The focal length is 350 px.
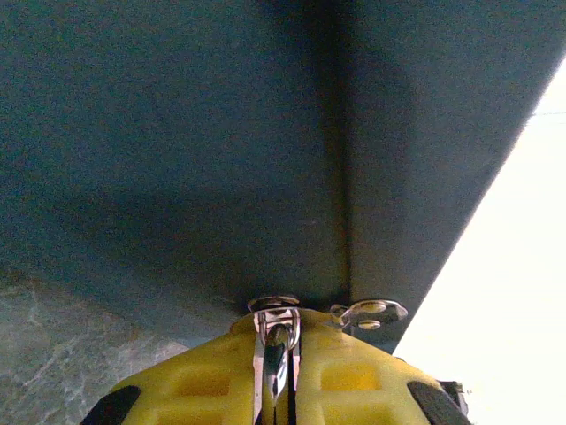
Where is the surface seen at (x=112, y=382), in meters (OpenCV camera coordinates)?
(-0.051, 0.052, 0.107)

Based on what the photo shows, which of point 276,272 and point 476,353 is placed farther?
point 476,353

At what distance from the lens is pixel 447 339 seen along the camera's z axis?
1.900ft

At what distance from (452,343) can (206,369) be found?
24.35 inches

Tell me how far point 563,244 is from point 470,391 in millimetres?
299

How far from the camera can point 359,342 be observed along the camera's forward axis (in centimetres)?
7.6

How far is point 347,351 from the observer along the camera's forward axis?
72mm

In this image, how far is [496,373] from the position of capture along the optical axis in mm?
550

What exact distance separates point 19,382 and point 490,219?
71.1 centimetres

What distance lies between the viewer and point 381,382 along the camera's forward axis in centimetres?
6.2

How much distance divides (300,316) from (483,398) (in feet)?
2.03

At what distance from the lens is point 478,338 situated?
1.872 ft

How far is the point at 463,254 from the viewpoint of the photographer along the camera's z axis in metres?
0.62

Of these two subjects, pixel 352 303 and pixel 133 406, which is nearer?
pixel 133 406

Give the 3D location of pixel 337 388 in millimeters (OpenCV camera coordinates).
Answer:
(11, 34, 67)

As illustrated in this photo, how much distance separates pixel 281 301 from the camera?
0.08 meters

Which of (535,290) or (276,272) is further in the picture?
(535,290)

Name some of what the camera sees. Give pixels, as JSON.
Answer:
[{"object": "blue tin", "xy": [177, 133]}]
